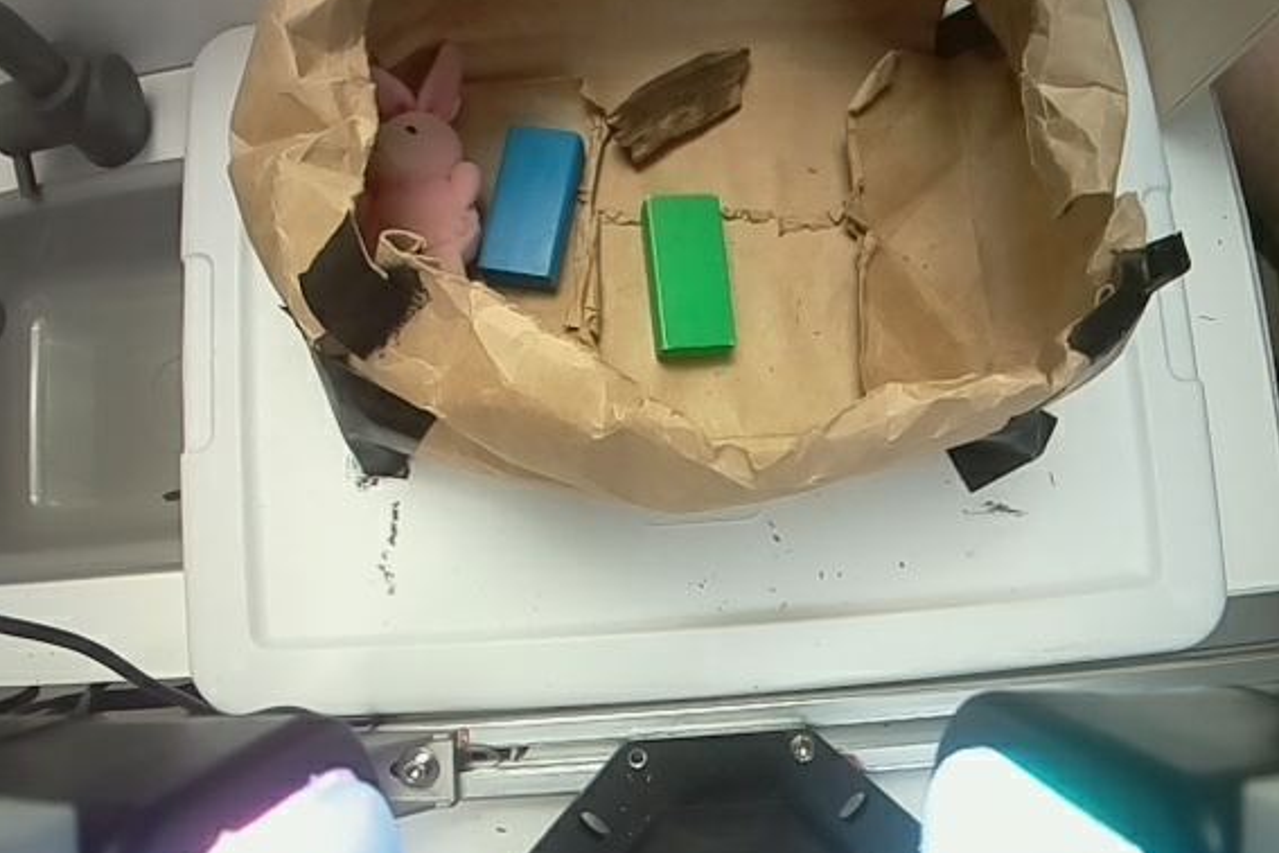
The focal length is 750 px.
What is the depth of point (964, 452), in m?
0.281
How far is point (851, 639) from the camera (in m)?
0.284
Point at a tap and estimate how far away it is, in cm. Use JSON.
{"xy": [48, 95], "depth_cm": 27.9}
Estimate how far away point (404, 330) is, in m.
0.182
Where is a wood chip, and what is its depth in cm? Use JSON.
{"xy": [680, 104], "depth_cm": 29.3}
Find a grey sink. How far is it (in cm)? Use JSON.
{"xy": [57, 398], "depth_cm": 31.8}
